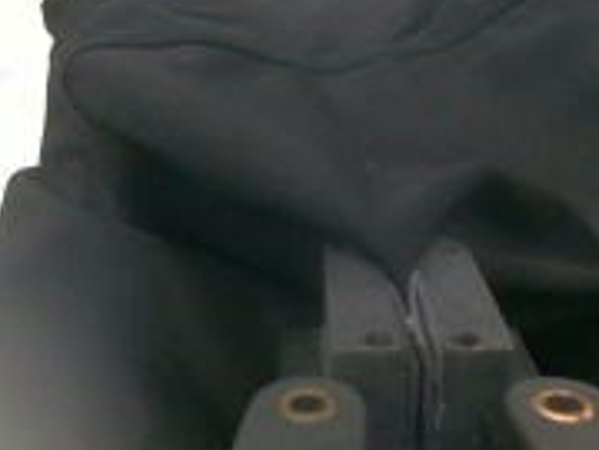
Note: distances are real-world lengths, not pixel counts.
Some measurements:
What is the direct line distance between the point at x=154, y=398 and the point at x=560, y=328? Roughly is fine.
9 centimeters
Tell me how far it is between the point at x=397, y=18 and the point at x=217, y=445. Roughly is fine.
12 centimeters
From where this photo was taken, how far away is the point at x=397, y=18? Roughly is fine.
19 centimeters
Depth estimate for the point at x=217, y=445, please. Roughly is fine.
14 centimeters
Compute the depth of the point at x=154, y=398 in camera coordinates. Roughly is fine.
15 centimeters
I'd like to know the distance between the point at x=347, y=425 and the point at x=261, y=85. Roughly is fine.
12 centimeters
